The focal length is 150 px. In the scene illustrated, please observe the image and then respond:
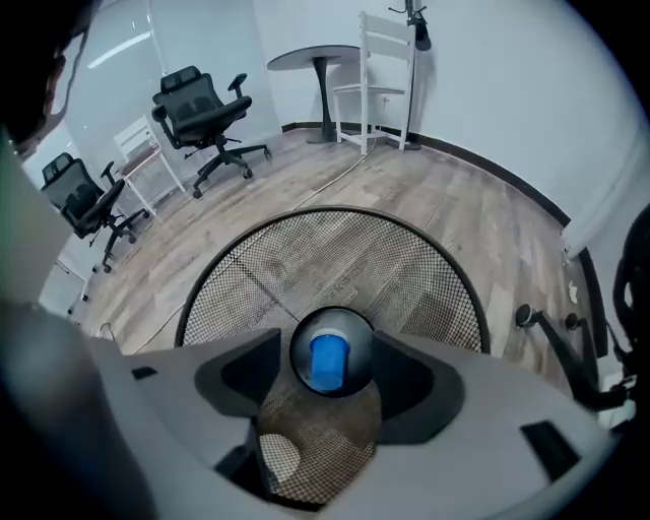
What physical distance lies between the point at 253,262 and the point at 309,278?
0.194 m

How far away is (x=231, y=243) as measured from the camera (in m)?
0.141

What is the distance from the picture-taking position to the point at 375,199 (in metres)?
0.587

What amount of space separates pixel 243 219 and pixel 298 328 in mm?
515

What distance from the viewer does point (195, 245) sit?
554 mm

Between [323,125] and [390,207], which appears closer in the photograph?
[390,207]

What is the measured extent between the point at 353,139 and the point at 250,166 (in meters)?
0.788

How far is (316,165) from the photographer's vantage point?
33.56 inches

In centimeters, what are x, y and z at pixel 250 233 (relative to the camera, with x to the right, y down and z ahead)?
(-7.5, -2.3, 14.7)

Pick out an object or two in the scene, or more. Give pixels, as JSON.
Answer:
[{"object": "round pedestal table", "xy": [319, 57]}, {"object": "trash bin", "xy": [334, 211]}, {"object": "white chair", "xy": [386, 61]}, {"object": "black office chair", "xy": [202, 111]}]

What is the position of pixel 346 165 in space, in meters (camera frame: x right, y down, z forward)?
(0.132, -0.522, 0.808)

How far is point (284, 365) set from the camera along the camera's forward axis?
11.51 inches

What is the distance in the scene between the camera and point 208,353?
5.0 cm

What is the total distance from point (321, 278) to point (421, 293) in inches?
10.58

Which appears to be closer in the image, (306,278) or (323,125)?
(306,278)

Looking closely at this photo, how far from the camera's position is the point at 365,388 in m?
0.253

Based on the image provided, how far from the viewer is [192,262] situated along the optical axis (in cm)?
49.7

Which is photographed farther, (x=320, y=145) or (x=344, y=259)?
(x=320, y=145)
